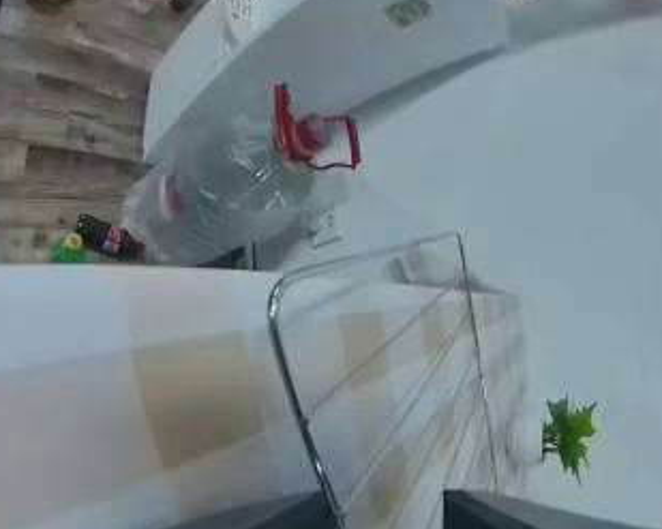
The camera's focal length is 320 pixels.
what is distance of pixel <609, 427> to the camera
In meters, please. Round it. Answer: About 0.33 meters
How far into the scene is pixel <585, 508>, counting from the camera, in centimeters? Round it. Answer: About 32 centimeters
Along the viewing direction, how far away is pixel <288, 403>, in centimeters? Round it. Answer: About 9 centimeters
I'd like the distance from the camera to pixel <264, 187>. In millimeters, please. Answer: About 569 millimeters
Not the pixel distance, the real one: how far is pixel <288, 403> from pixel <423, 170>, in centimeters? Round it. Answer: About 59 centimeters
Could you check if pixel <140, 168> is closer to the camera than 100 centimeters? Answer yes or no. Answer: Yes
